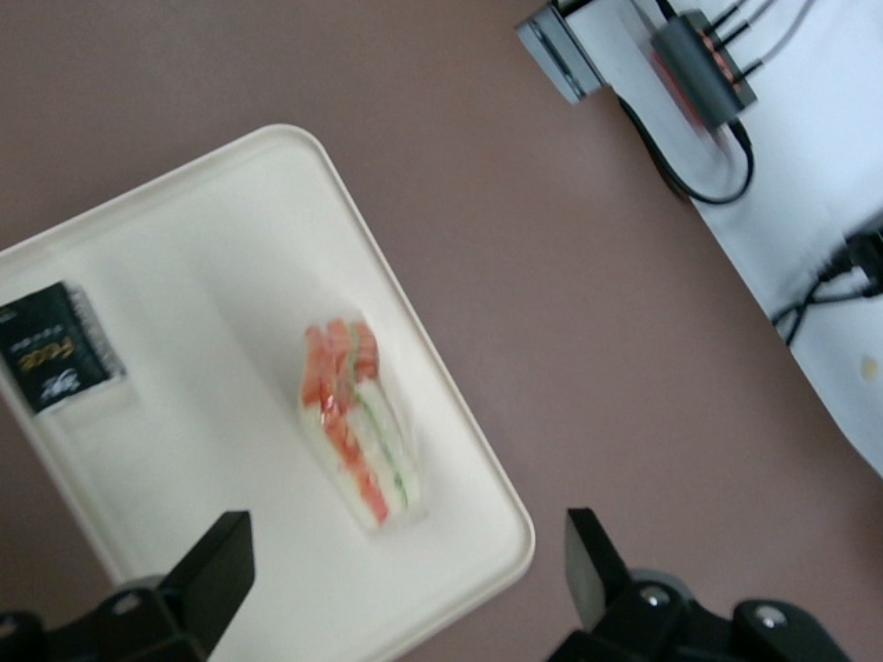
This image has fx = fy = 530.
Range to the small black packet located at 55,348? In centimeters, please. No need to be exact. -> 34 cm
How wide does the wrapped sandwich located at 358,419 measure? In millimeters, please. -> 62 mm
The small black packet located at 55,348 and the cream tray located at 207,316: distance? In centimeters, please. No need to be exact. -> 9 cm
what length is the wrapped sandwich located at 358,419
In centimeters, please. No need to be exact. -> 15 cm
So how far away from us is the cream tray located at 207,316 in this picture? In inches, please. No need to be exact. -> 15 in
